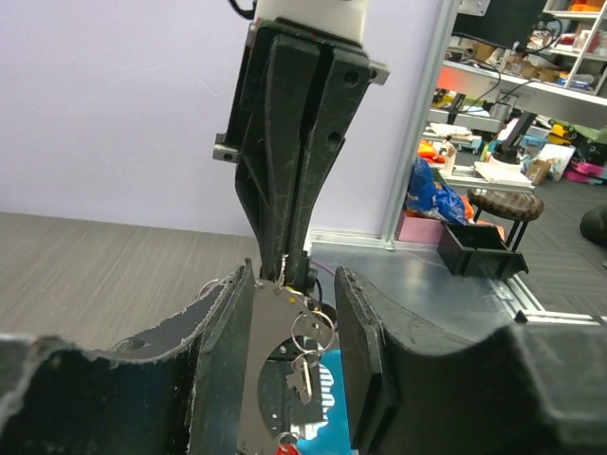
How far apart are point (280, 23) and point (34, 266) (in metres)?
0.735

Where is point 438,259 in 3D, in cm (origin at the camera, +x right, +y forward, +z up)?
(31.9, 88.3, -7.1)

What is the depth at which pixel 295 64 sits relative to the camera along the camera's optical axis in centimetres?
17.7

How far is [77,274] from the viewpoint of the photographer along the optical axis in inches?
27.23

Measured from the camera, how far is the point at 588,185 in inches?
162.93

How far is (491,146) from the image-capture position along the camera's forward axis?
52.92 inches

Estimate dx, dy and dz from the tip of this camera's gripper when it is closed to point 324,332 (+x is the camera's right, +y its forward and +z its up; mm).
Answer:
(14, 49, -37)

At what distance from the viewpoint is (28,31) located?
0.684 m

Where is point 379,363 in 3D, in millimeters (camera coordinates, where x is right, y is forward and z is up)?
(14, 71, -26)

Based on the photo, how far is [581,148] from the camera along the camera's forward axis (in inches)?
164.32

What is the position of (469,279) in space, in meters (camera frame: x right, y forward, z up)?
(0.370, 0.829, -0.111)

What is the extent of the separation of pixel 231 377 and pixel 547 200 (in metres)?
4.236

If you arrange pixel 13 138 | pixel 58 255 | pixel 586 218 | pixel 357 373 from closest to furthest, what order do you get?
1. pixel 357 373
2. pixel 58 255
3. pixel 13 138
4. pixel 586 218

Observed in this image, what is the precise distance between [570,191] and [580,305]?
2.252 meters

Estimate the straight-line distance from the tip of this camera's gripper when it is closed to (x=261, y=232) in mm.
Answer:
71

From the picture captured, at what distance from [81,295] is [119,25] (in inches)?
19.63

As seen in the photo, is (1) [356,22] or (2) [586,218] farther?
(2) [586,218]

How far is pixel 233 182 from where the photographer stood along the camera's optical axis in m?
0.845

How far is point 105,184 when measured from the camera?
839 millimetres

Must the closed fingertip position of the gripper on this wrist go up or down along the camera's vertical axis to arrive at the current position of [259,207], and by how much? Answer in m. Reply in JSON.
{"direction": "up", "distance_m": 0.032}

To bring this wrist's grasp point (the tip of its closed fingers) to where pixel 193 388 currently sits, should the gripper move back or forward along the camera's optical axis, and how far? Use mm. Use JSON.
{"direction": "back", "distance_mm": 88}

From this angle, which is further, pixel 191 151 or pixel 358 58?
pixel 191 151

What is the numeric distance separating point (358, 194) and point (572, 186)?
167.40 inches

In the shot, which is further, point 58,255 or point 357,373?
point 58,255

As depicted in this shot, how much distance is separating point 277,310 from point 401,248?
755 millimetres

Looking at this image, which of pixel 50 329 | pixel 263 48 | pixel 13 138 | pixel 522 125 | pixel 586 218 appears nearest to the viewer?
pixel 263 48

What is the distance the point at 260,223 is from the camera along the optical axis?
218mm
